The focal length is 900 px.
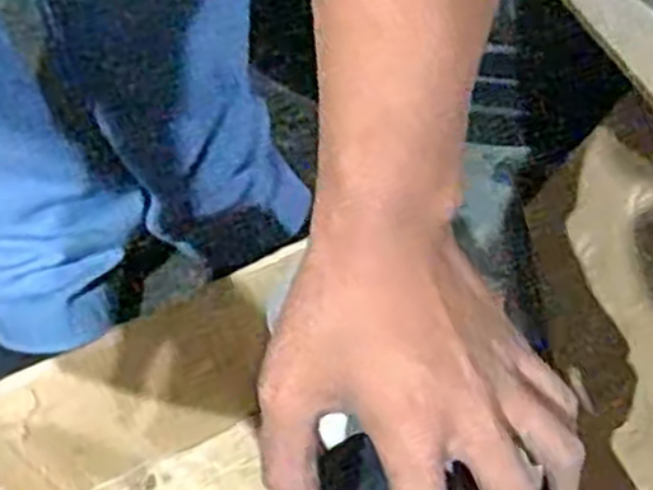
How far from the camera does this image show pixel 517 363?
1.189 feet

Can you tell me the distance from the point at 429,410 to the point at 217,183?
1.207 ft

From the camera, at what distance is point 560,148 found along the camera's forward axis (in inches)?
26.73

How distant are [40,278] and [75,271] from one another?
0.070 feet

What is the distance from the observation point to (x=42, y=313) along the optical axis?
675 millimetres

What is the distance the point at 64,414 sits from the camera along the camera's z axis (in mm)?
539

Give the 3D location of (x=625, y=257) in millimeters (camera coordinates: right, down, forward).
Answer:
(205, 8, 598)

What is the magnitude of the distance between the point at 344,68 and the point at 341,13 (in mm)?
19

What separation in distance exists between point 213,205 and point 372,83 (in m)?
0.381

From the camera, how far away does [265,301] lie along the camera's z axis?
52.9cm

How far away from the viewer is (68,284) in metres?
0.675

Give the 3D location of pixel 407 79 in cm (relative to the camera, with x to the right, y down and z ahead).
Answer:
(2.9, -5.5, 30.9)

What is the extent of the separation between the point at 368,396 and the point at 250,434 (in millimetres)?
305

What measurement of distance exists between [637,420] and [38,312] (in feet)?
1.333

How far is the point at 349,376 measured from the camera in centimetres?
34.3

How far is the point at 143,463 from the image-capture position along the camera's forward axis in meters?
0.618

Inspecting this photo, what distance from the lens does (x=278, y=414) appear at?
34.8 centimetres

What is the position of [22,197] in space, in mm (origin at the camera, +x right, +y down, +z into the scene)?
(-180, -27, 636)
